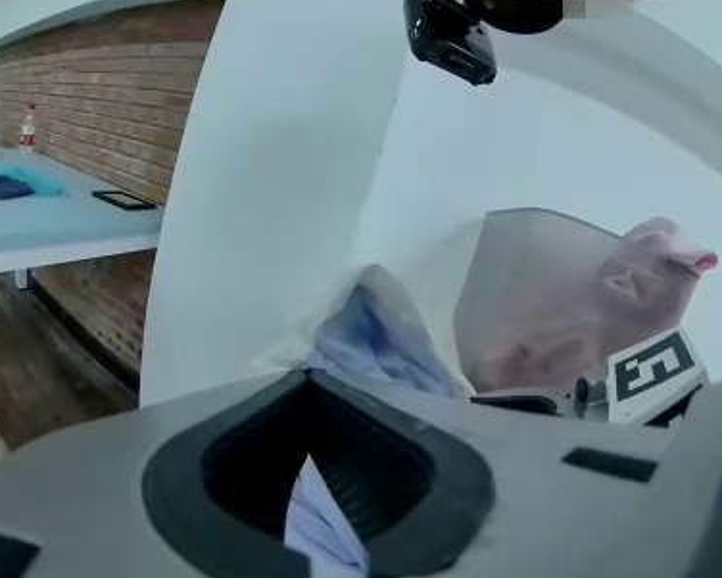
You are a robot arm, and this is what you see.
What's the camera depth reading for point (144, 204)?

Depth: 60.7 cm.

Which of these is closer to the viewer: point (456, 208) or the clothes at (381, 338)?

The clothes at (381, 338), I think.

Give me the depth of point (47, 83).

About 65.0 cm.

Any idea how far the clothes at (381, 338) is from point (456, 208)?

Best guess: 47.0 cm.

